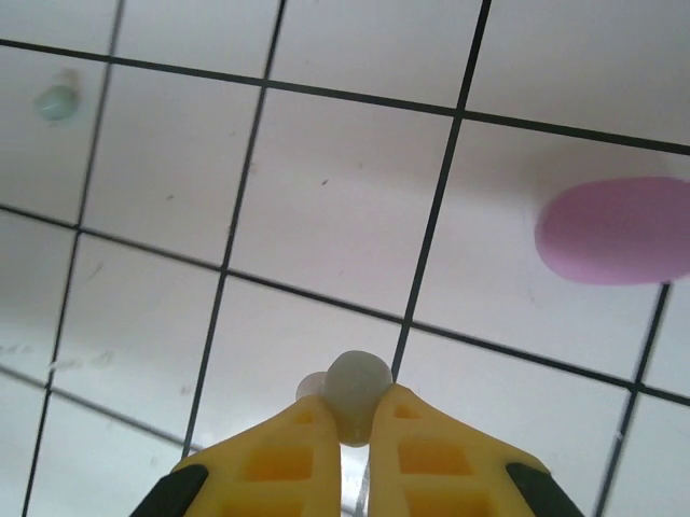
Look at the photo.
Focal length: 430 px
How far off is point x=281, y=31 from whoever took this picture? I'd estimate 21.6 centimetres.
ok so point x=511, y=186 and point x=268, y=325, which one is further away from the camera in this shot Point x=268, y=325, I'd say.
Estimate the camera's range to the tabletop at pixel x=323, y=194. Approximately 21.2 centimetres.
Give me the depth of point x=311, y=156. Approximately 21.3 centimetres.
Can you tell me which is farther away, point x=105, y=126 or point x=597, y=389? Point x=105, y=126.
Give the depth of point x=313, y=249 relative to the camera. 21.3 centimetres, roughly.
how far point x=313, y=249 from the tabletop at pixel x=323, y=194 About 2.8 centimetres apart.
